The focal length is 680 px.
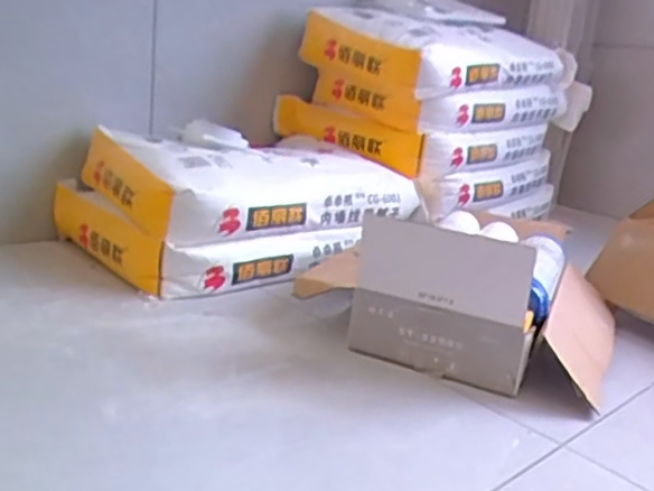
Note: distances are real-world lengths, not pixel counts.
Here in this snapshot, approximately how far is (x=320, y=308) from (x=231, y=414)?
38.5 cm

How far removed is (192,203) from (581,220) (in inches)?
45.51

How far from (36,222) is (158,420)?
56.5 cm

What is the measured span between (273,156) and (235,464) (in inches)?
21.20

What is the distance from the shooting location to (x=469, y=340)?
73.2 cm

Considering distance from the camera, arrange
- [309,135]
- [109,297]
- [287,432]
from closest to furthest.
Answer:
[287,432] → [109,297] → [309,135]

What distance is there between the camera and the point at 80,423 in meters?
0.598

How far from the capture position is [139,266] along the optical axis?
0.896 metres

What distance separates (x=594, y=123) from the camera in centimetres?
164.9

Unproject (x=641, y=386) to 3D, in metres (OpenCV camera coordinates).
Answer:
(0.364, 0.163, 0.788)

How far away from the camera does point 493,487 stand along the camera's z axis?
22.49 inches

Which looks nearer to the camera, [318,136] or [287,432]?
[287,432]

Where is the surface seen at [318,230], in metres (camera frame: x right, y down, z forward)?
(-0.012, -0.022, 1.009)

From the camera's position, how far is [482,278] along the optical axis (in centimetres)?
70.0

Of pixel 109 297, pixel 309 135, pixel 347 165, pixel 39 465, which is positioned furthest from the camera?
pixel 309 135

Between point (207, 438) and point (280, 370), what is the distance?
0.521 ft

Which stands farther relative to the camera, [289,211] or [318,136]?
[318,136]

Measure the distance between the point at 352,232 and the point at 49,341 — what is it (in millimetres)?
478

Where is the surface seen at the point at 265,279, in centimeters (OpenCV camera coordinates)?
(-8.5, 4.8, 94.9)

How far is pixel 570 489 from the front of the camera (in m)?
0.583

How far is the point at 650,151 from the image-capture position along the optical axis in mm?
1744

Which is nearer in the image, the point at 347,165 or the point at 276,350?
the point at 276,350

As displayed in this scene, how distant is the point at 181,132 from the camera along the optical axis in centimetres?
104.3
